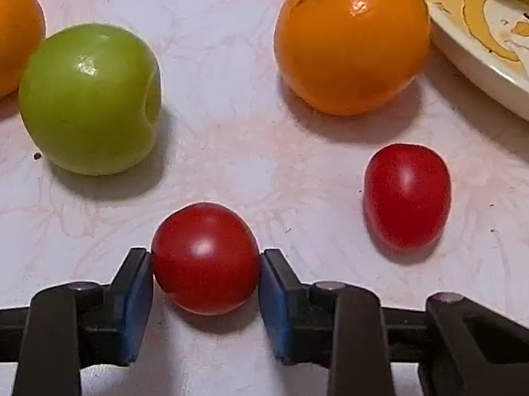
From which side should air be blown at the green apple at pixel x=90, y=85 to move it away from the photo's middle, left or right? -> right
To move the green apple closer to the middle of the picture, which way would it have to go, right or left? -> right
